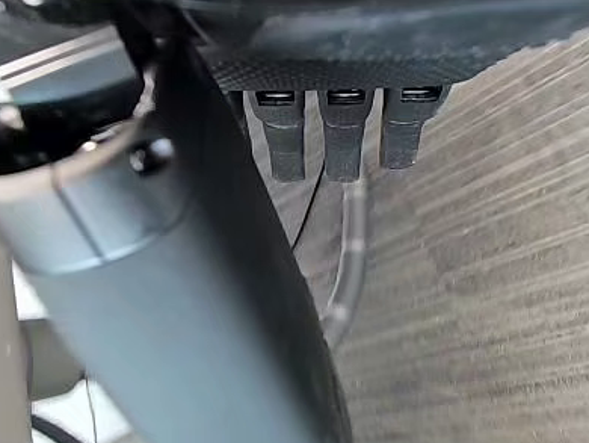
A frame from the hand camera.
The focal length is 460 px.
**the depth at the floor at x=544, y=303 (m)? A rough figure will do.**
0.59 metres

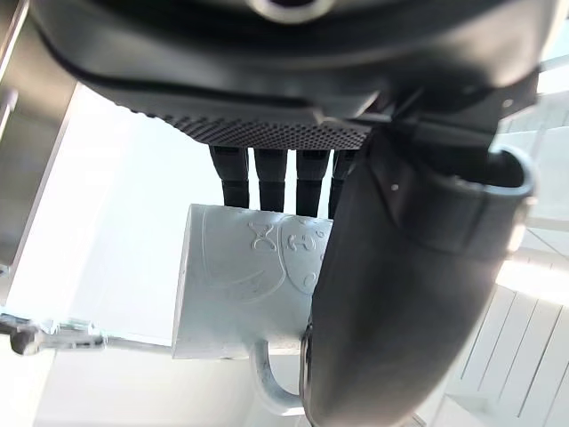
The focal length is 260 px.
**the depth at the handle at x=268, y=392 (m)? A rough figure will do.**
0.09 metres

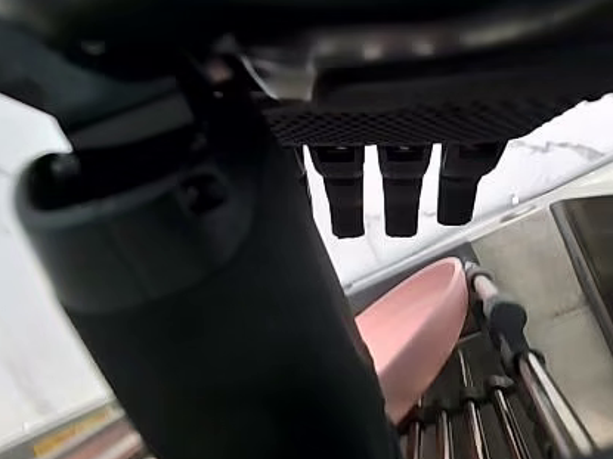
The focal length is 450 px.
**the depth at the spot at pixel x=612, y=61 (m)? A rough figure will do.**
0.05 metres

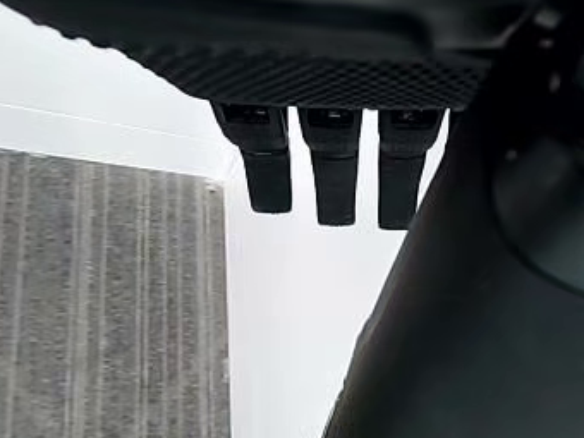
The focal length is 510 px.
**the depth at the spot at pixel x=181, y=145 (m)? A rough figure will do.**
0.61 metres

